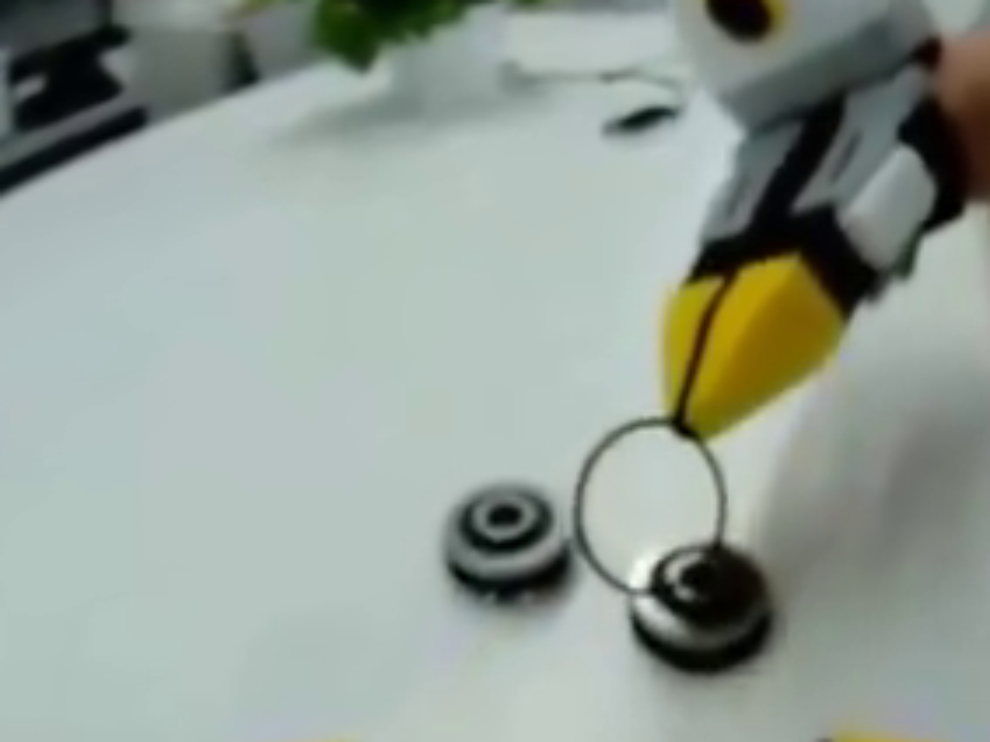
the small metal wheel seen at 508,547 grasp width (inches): 1.5
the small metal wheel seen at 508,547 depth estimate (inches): 8.9
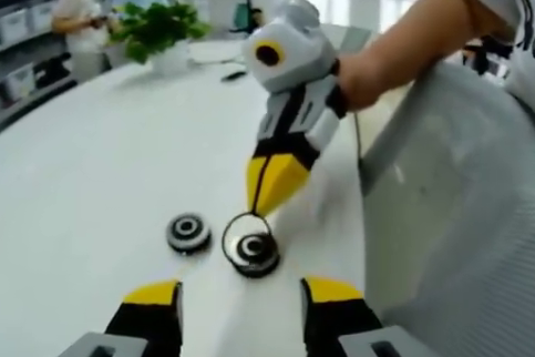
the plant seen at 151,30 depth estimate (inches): 25.2
